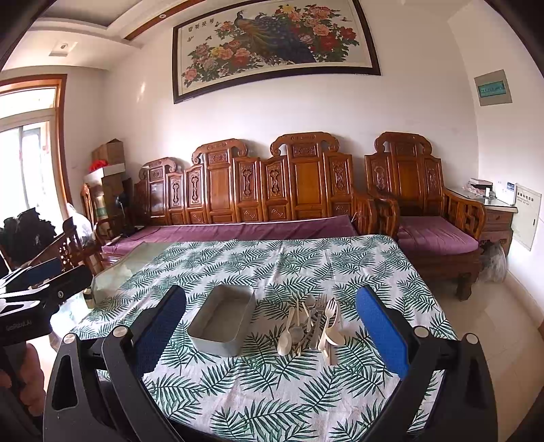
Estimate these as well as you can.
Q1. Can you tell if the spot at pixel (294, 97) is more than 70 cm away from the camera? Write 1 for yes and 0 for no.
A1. 1

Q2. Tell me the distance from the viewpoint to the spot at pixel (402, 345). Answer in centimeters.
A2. 6.2 cm

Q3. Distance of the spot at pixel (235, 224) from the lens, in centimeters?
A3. 158.3 cm

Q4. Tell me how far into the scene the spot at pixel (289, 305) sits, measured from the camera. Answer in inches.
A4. 21.4 in

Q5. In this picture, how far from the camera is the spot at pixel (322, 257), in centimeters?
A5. 76.5 cm

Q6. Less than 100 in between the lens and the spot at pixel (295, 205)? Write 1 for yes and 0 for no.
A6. 1

